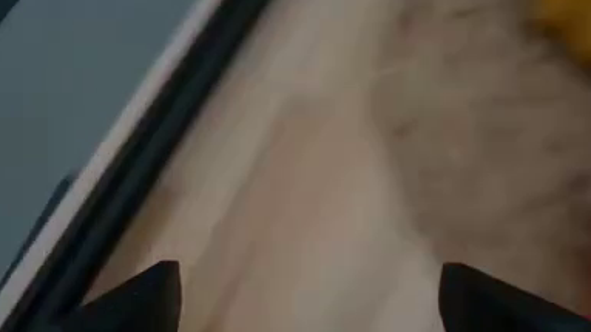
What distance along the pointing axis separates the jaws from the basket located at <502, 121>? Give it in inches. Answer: 6.1
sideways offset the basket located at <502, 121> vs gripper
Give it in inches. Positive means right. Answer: 4.1
